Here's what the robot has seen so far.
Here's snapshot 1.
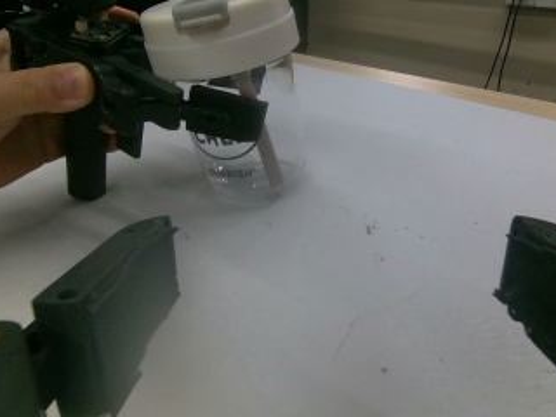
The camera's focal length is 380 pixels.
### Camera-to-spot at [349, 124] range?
Maybe 327 millimeters.

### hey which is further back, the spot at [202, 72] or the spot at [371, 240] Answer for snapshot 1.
The spot at [371, 240] is further away.

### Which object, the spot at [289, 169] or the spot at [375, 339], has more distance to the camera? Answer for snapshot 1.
Looks like the spot at [289, 169].

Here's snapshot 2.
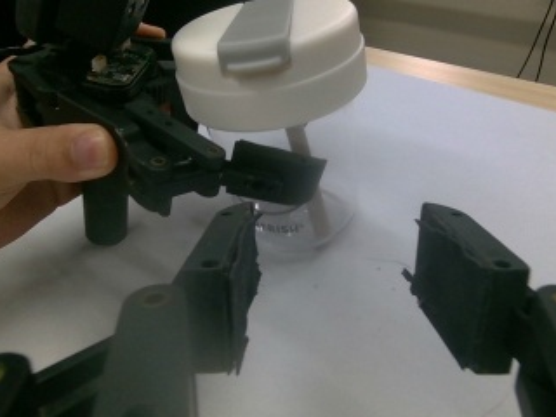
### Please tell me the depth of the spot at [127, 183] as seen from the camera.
Its depth is about 146 millimeters.

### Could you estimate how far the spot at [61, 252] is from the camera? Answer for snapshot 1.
I'd estimate 222 millimeters.

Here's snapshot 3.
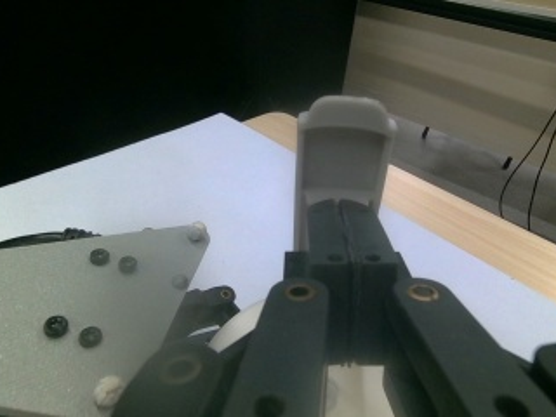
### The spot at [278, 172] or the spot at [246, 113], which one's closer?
The spot at [278, 172], I think.

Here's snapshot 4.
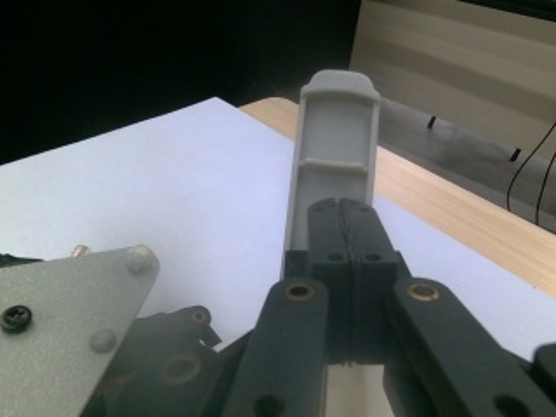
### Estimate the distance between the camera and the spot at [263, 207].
321 millimeters.

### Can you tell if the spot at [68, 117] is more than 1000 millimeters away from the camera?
no

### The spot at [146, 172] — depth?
The spot at [146, 172] sits about 357 millimeters away.

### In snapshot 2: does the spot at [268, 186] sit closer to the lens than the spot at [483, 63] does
yes

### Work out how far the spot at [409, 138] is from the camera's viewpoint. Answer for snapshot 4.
Close to 1659 millimeters.

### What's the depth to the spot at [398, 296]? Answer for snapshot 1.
Around 177 millimeters.

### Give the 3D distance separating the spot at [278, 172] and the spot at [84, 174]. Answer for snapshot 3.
About 202 millimeters.

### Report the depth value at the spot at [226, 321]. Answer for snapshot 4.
Somewhere near 238 millimeters.

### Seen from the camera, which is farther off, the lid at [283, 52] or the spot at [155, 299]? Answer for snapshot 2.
Farther: the lid at [283, 52]

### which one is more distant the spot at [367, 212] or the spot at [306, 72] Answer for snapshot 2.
The more distant is the spot at [367, 212].

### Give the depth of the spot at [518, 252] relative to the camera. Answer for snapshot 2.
It's roughly 192 millimeters from the lens.

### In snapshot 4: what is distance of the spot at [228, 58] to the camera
Its depth is about 869 millimeters.

